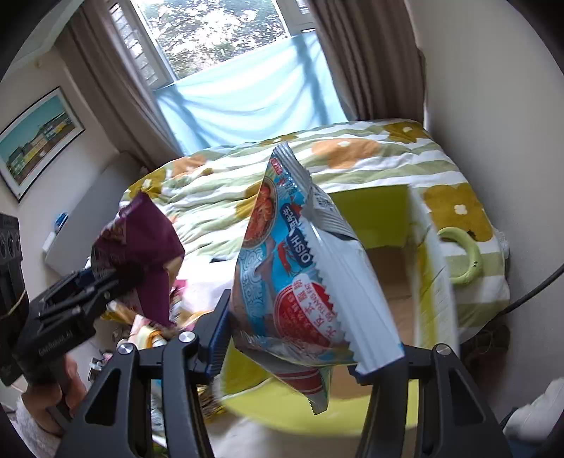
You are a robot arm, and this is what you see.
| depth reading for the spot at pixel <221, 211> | 92 centimetres. |
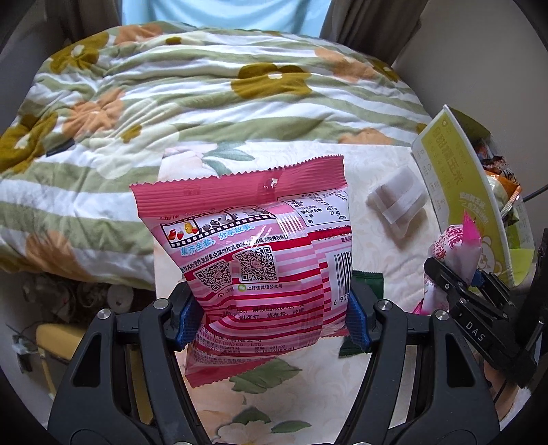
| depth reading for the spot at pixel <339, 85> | 71 centimetres. |
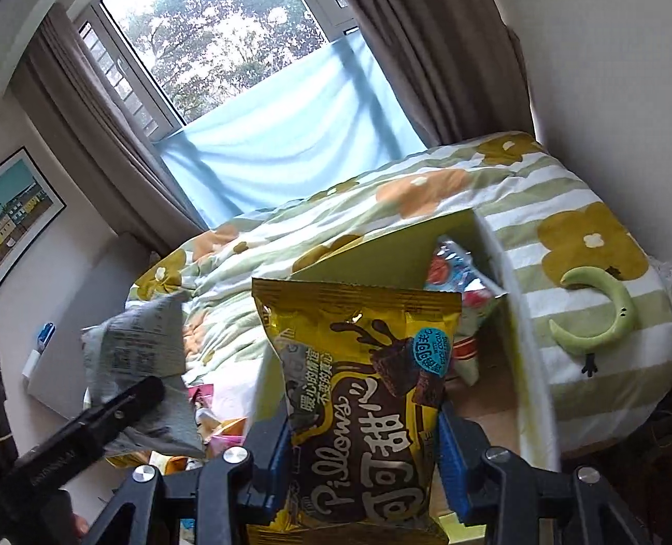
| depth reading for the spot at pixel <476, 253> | 34 centimetres. |
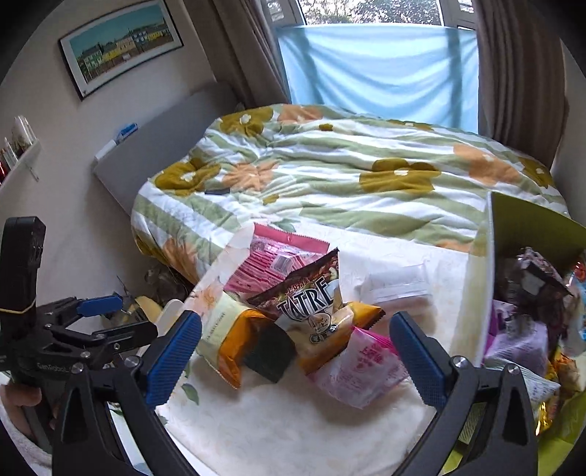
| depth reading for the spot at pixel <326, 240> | 34 centimetres. |
